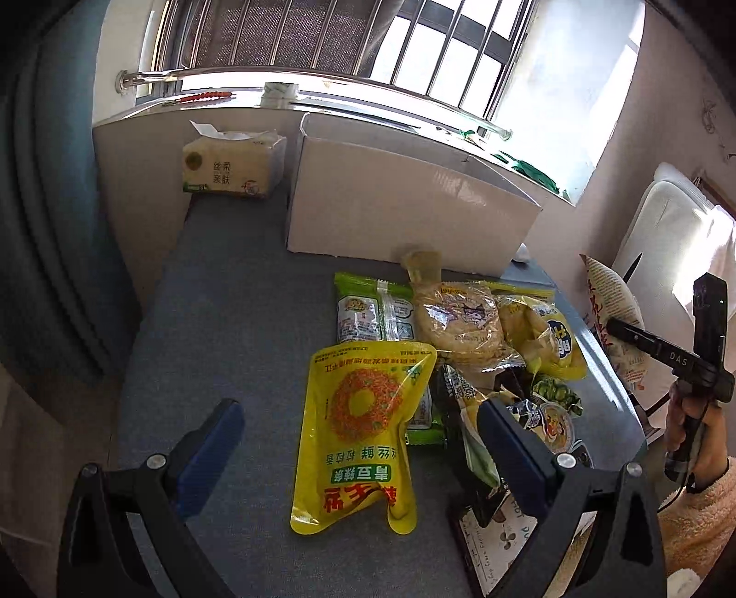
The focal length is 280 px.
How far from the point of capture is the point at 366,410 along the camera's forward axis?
14.5 cm

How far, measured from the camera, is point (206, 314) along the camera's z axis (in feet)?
0.648

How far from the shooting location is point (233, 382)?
6.59 inches

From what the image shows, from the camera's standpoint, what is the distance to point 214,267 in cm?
23.4

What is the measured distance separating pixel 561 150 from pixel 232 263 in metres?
0.958

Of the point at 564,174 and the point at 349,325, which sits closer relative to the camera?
the point at 349,325

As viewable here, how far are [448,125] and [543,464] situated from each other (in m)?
1.197

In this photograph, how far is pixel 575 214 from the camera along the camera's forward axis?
624mm

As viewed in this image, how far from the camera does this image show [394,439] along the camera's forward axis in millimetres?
135

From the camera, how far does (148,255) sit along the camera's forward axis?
1.540 feet

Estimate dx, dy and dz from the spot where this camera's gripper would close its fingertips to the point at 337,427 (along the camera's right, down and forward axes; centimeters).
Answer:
(-1.4, 2.7, 2.0)

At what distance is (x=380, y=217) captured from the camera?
0.868 feet

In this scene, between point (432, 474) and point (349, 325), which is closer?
point (432, 474)

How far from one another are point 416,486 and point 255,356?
0.137 m

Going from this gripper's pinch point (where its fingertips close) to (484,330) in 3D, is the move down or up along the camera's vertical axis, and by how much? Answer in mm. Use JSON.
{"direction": "up", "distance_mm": 25}

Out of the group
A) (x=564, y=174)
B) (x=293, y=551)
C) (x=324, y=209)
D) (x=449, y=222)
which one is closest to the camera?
(x=293, y=551)

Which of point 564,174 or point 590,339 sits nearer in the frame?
point 590,339

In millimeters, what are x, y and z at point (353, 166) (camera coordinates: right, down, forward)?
(-8, -132, 222)

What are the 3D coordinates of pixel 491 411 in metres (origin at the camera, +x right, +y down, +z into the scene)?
(0.049, 0.036, 0.096)

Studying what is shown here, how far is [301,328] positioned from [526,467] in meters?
0.180

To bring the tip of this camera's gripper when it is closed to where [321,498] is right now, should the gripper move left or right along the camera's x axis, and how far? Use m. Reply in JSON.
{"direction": "left", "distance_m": 0.022}

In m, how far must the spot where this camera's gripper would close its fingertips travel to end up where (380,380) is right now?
0.029

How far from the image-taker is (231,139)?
10.66 inches

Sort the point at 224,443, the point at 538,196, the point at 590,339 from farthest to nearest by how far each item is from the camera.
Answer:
the point at 538,196 → the point at 590,339 → the point at 224,443

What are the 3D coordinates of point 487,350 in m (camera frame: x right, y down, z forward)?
(0.093, 0.024, 0.196)

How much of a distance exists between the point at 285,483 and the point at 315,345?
0.103 metres

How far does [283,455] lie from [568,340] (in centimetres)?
25.5
